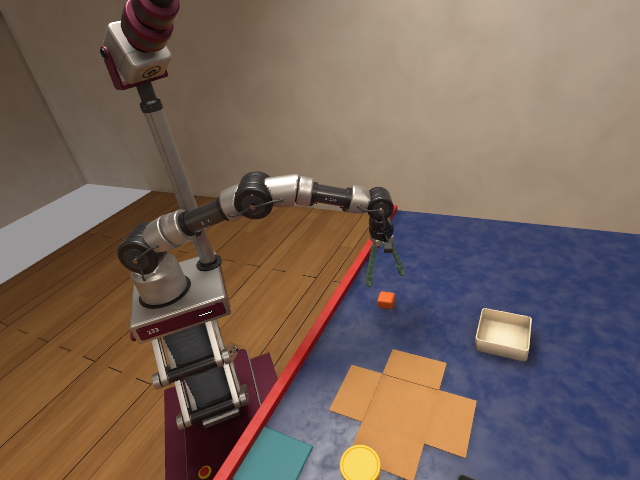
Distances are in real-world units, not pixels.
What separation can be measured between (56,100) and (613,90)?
508.5 centimetres

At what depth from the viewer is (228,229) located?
11.731ft

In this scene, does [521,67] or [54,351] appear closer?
[521,67]

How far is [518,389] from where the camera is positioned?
100.3 centimetres

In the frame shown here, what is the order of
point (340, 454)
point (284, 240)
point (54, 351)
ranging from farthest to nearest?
1. point (284, 240)
2. point (54, 351)
3. point (340, 454)

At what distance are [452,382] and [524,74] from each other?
208.4 centimetres

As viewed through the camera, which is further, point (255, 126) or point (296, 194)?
point (255, 126)

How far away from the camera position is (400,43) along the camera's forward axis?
8.508 feet

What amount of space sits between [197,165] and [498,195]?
2777mm

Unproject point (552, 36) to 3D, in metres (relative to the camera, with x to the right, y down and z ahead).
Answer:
(1.280, -1.120, 2.232)

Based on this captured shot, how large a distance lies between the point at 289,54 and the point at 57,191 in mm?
3495

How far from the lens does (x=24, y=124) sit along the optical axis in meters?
4.39

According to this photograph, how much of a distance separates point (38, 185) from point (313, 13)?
3.77 m

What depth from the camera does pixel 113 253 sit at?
3519mm

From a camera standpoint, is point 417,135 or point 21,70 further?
point 21,70

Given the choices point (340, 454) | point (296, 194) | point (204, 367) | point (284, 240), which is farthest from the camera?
point (284, 240)

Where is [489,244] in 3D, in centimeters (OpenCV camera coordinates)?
(63.1, 1.7, 151.0)

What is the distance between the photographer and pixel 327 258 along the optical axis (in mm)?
2988

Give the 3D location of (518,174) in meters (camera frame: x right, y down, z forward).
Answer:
(1.329, -0.439, 2.715)

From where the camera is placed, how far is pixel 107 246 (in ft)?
11.95

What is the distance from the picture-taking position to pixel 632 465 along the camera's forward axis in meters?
0.82

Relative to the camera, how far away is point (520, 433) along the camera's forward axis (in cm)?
91.2

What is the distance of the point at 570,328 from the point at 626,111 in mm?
1803
